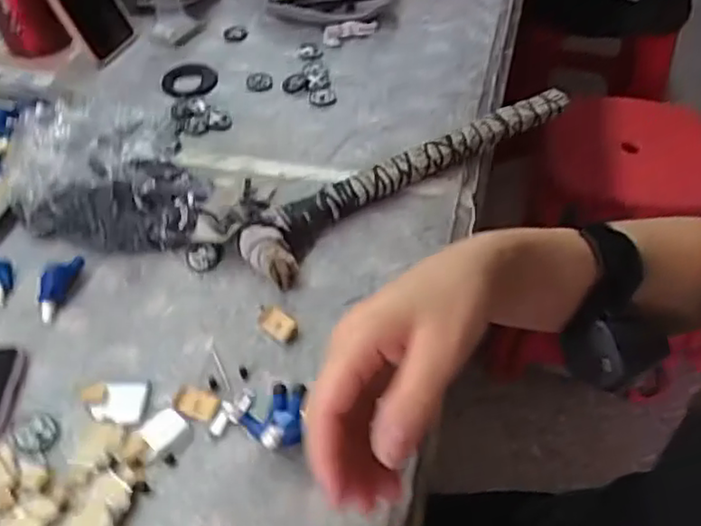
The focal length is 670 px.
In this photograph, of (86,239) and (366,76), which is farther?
(366,76)

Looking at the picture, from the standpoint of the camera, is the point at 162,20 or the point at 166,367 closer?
the point at 166,367

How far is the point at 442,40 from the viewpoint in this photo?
0.78m

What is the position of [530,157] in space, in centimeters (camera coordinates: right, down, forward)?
(30.6, -17.9, 114.1)

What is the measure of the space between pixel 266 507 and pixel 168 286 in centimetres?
21.0

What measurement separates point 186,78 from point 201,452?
1.497 ft

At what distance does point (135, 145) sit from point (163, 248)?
128mm

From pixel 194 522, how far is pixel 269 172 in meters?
0.33

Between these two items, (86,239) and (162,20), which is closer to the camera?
(86,239)

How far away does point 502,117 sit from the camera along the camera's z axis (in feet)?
2.11

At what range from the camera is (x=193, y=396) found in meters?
0.47

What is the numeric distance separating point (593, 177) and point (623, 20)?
576mm

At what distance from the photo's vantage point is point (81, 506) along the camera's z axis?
0.41m

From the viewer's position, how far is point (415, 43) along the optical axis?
0.77 metres

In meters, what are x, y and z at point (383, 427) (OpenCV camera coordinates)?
(0.013, 0.065, 0.264)

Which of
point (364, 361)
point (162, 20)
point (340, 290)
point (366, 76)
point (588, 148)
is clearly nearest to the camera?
point (364, 361)

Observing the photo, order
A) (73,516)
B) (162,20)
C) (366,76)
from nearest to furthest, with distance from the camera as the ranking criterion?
(73,516) → (366,76) → (162,20)

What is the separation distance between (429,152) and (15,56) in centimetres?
53.1

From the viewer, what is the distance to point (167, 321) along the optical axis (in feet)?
1.72

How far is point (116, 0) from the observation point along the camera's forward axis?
2.672ft

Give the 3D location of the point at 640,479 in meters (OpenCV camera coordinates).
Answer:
(0.219, 0.163, 0.507)

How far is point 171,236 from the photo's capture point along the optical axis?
566 millimetres

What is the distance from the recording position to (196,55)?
30.42 inches
